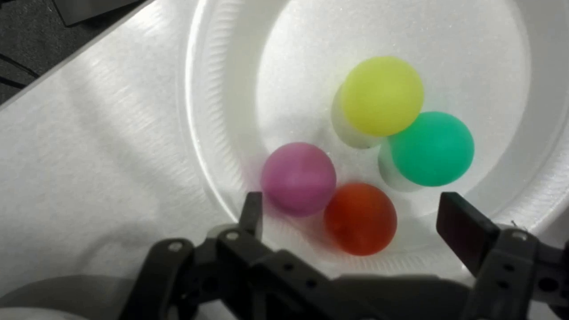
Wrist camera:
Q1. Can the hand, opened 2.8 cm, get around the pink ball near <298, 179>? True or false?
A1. False.

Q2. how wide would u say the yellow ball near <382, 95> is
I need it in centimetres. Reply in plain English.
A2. The yellow ball near <382, 95> is approximately 3.9 cm in width.

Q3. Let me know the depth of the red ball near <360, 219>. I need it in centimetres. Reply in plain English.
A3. The depth of the red ball near <360, 219> is 16.4 cm.

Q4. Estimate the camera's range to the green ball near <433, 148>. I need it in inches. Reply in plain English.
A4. From the viewpoint of this photo, the green ball near <433, 148> is 6.3 in away.

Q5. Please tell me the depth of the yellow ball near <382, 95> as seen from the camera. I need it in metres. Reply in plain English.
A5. The distance from the camera to the yellow ball near <382, 95> is 0.151 m.

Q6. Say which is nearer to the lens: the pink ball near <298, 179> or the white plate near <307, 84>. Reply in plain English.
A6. Measured from the camera, the closer of the pink ball near <298, 179> and the white plate near <307, 84> is the pink ball.

